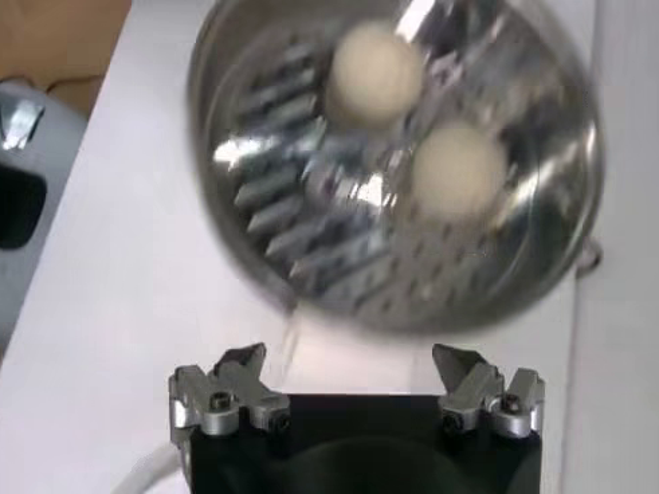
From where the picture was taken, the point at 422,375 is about 0.483 m away.
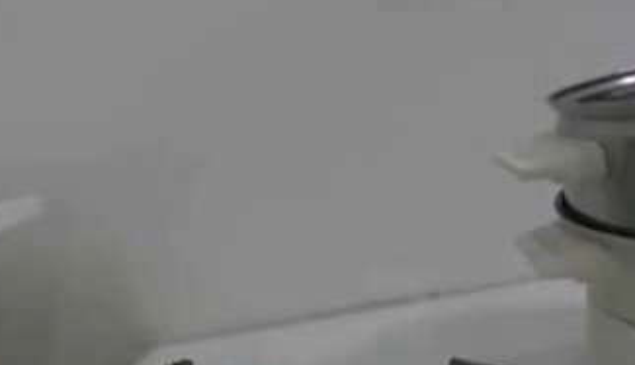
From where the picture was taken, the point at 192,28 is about 0.701 m away.
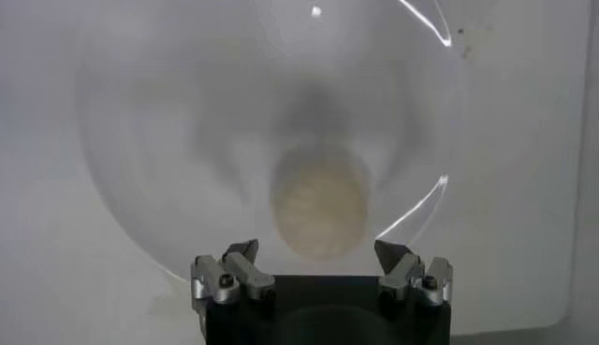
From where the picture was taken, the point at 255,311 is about 0.138 m away.
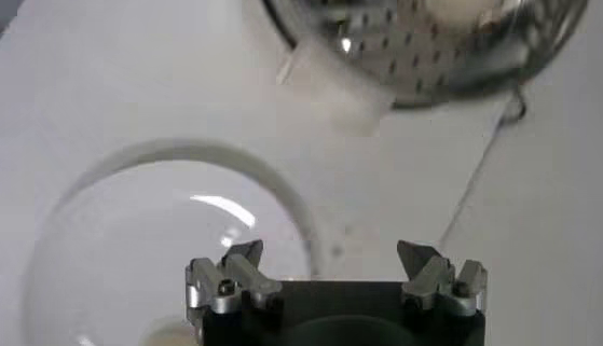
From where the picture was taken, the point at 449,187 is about 0.529 m away.
